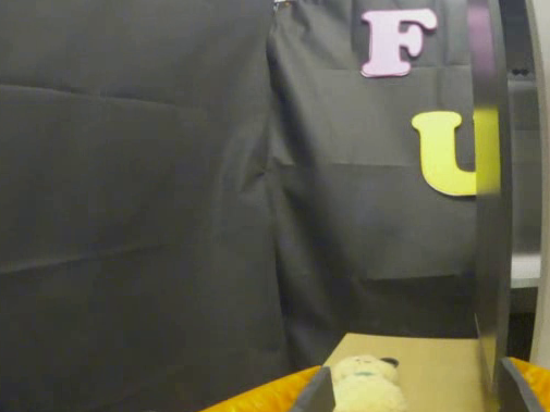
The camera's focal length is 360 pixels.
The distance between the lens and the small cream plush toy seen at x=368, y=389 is 54.1 centimeters.
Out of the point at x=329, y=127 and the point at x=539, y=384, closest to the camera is the point at x=539, y=384.
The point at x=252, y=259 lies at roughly 107.6 centimeters from the camera.
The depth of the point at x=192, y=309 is 90.9 centimeters.
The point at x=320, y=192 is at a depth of 110.3 centimeters.
